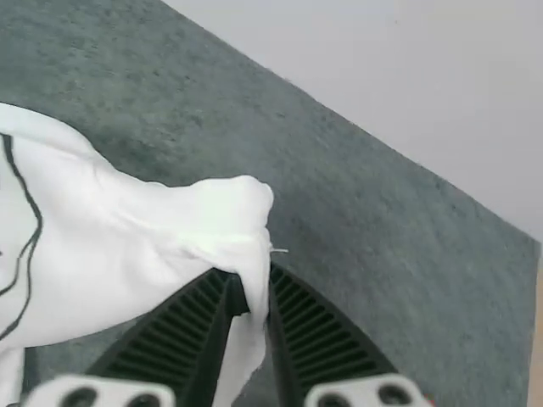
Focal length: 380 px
- pixel (433, 114) depth from viewpoint: 40 centimetres
- pixel (359, 365) depth from viewpoint: 8 centimetres
- pixel (386, 336) depth from viewpoint: 38 centimetres
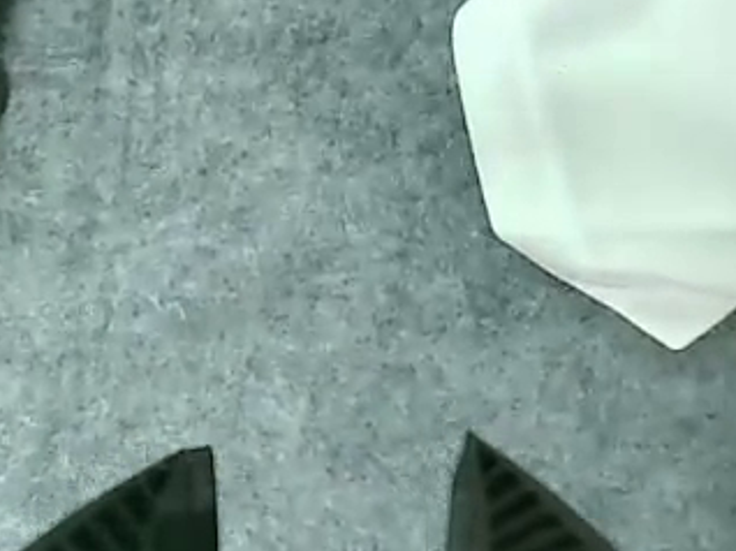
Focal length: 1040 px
- pixel (380, 371) depth from viewpoint: 22 centimetres
- pixel (718, 332) depth from viewpoint: 22 centimetres
- pixel (31, 68) depth from viewpoint: 21 centimetres
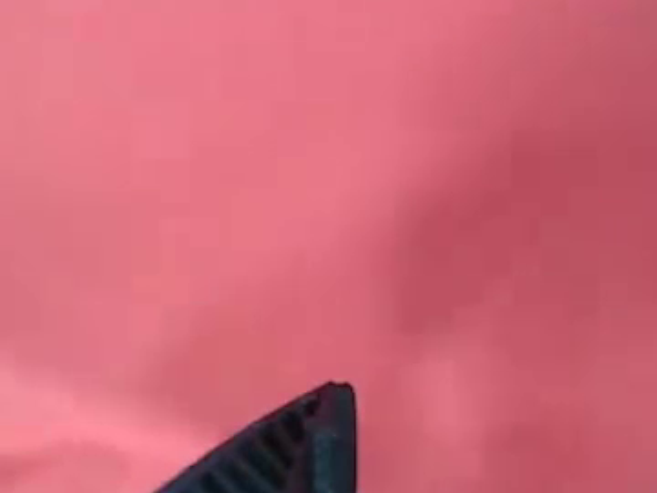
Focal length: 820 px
- pixel (530, 240) depth from viewpoint: 14 centimetres
- pixel (526, 276) depth from viewpoint: 14 centimetres
- pixel (247, 13) depth from viewpoint: 14 centimetres
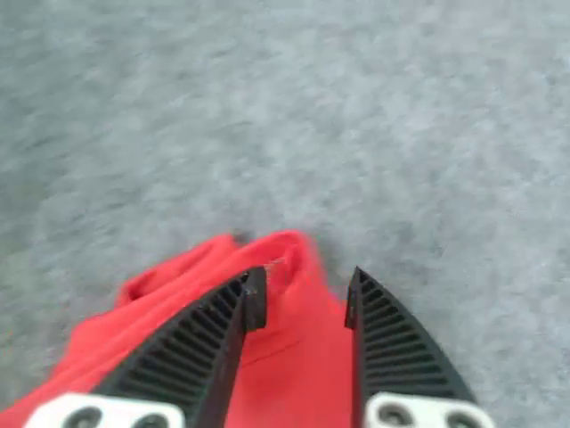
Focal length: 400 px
- pixel (62, 402) depth from viewpoint: 7 centimetres
- pixel (313, 13) depth from viewpoint: 18 centimetres
- pixel (142, 214) depth from viewpoint: 16 centimetres
